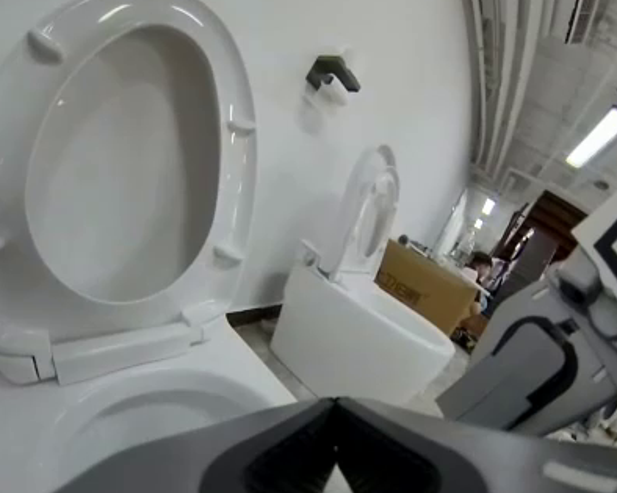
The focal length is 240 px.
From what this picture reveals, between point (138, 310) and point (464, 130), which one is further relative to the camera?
point (464, 130)

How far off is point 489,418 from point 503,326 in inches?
2.81

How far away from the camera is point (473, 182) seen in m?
4.047

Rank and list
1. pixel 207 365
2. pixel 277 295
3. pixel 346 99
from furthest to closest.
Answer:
pixel 277 295
pixel 346 99
pixel 207 365

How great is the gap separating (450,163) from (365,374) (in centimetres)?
266.9

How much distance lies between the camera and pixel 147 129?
26.6 cm

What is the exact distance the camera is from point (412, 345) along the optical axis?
2.063ft

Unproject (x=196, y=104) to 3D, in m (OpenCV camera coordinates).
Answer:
(-0.147, -0.191, 0.285)

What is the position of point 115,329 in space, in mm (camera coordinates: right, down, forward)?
(-234, 90, 230)

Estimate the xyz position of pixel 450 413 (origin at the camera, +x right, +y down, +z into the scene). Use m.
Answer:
(0.106, 0.123, 0.131)

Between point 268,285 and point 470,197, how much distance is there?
5049 millimetres

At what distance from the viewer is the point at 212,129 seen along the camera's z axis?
29.7 centimetres

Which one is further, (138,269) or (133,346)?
(138,269)

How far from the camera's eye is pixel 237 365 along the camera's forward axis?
1.062 ft

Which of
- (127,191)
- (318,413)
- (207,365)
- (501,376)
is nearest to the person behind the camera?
(318,413)

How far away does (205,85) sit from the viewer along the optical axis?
0.274 meters

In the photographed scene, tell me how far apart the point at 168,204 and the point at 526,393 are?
1.379ft

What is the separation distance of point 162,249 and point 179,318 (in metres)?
0.101

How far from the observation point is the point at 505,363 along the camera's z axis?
11.8cm

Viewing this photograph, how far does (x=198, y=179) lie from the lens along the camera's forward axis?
1.030 feet

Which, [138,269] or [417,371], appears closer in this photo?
[138,269]

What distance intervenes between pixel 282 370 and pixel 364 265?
1.808ft

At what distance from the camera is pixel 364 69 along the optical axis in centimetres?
88.2
